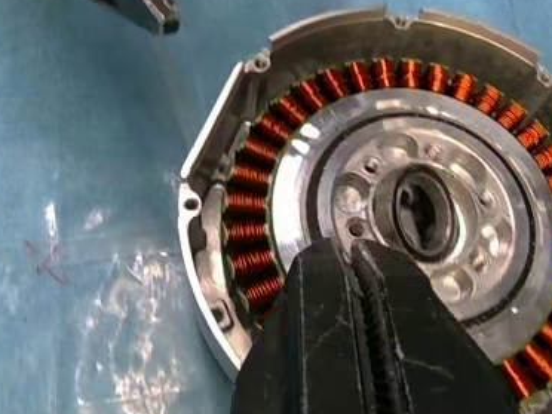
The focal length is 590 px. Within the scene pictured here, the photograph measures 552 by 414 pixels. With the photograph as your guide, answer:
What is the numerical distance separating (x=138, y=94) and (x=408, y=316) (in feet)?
0.316

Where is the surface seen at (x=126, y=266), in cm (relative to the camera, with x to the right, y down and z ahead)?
(-3.2, 1.3, 12.8)

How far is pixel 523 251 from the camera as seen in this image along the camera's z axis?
112 mm

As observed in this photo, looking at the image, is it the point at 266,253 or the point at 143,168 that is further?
the point at 143,168

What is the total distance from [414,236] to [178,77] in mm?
73

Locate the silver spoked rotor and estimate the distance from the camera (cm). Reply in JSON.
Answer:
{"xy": [468, 207], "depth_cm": 11.4}

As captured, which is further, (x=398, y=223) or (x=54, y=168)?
(x=54, y=168)

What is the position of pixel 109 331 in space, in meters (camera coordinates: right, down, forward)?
(-0.035, 0.026, 0.123)

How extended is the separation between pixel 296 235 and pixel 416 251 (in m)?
0.023

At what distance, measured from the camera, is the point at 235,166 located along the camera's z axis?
0.115 metres

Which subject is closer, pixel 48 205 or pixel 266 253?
pixel 266 253

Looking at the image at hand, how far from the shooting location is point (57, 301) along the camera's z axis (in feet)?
0.406

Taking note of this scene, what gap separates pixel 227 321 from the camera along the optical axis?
0.106 m

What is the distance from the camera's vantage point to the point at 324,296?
7.7 cm

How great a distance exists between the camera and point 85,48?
0.485 ft

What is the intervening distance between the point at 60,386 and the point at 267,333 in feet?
0.209

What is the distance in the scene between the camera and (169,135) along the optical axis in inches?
5.55

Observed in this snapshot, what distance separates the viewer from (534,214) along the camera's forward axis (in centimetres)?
11.5
